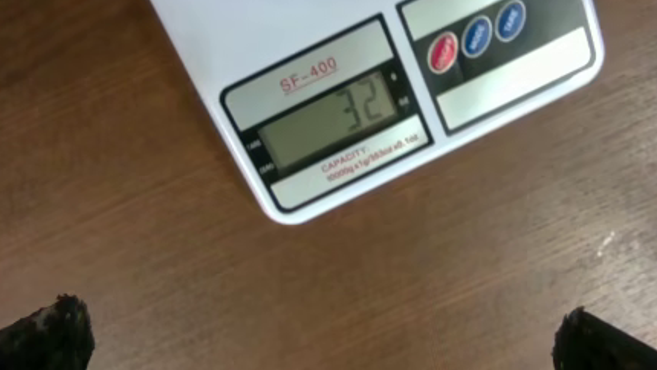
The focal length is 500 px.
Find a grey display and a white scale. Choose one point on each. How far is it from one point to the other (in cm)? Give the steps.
Grey display: pixel (347, 112), depth ≈ 19.0 cm
White scale: pixel (381, 17), depth ≈ 18.2 cm
Gap in the image plane ≈ 3.6 cm
Depth gap = 19.0 - 18.2 = 0.8 cm
Straight-line distance = √(gap in the image plane² + depth gap²) = √(3.6² + 0.8²) = 3.7 cm
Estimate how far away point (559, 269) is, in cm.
22.9
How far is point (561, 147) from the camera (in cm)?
22.0
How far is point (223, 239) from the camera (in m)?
0.214
